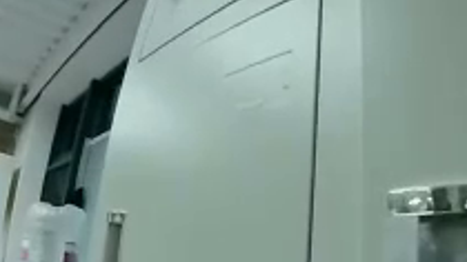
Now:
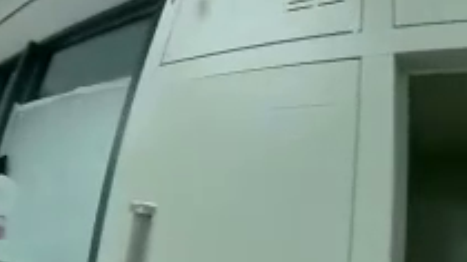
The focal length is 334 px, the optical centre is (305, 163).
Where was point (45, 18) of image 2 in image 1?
[100, 55]
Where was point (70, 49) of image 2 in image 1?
hidden
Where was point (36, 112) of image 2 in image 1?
[102, 143]
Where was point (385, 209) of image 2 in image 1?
[360, 182]
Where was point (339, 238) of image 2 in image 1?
[298, 233]
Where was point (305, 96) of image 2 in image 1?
[261, 49]
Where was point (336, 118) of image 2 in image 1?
[295, 66]
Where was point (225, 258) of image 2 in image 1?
out of view
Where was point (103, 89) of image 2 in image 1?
hidden
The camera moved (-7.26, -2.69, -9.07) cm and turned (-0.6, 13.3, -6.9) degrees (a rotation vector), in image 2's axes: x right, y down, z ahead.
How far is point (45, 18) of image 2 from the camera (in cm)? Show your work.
In image 1: (100, 55)
Lens distortion: too large to triangulate
Depth ≈ 208.4 cm
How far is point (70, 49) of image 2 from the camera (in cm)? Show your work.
In image 1: hidden, so can't triangulate
Depth ≈ 226.6 cm
